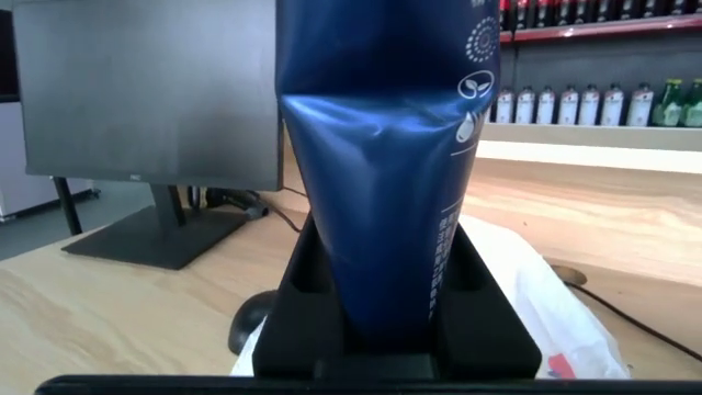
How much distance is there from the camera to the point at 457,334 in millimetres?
72

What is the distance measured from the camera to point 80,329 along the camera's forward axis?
0.40 m

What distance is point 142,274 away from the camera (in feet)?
1.63

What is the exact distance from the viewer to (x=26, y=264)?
54.0cm

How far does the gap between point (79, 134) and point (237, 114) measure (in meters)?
0.28

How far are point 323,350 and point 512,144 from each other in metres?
0.37

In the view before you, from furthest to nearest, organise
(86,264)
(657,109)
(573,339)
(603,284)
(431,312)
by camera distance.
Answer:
(657,109), (86,264), (603,284), (573,339), (431,312)

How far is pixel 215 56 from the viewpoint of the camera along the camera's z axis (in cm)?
47.7

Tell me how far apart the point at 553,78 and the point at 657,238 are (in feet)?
4.69

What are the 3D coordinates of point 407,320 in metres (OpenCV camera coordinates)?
(0.012, 0.026, 0.073)

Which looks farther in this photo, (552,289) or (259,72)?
(259,72)

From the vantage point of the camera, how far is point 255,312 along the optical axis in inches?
14.29

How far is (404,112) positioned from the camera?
2.06 inches

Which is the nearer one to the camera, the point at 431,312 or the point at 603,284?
the point at 431,312

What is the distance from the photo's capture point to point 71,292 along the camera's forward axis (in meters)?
0.47

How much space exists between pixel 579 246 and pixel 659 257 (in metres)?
0.08

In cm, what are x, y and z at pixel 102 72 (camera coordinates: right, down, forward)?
(-35.9, -17.9, 51.3)

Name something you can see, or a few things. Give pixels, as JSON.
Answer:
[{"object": "tube", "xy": [383, 165]}]
